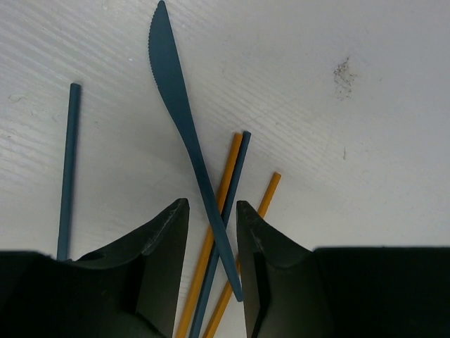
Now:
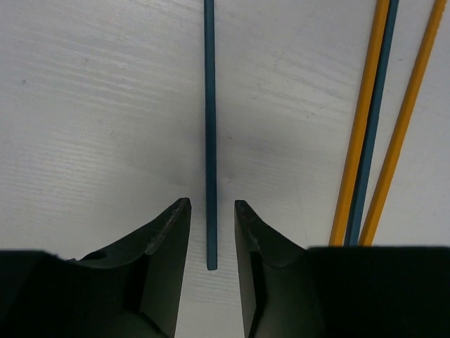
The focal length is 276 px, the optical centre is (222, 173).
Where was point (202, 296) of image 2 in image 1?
out of view
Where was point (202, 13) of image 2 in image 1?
[63, 162]
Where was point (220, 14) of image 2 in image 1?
[80, 165]
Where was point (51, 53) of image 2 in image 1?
out of view
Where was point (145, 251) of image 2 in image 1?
on the gripper
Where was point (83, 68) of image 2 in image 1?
out of view
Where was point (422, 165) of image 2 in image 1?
hidden
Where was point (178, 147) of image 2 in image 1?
hidden
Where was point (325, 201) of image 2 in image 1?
hidden
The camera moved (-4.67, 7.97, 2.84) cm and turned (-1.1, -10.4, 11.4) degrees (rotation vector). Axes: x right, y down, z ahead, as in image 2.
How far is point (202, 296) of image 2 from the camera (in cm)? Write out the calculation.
Same point in image 1: out of view, so can't triangulate
Depth ~ 19.1 cm
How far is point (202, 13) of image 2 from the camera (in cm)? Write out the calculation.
Same point in image 1: (63, 162)
Lens distortion: small
With the camera's turn undone = (63, 162) rotated by (1.1, 10.4, -11.4) degrees = (124, 182)
Disparity in y = 182 - 13 = 169 px
Pixels from centre = 182 - 173 = 9 px
Depth = (focal length * move down - pixels from centre * move ahead) / disparity = (276 * 7.97 - 9 * 2.84) / 169 = (2199.72 - 25.56) / 169 = 2174.16 / 169 = 12.9 cm
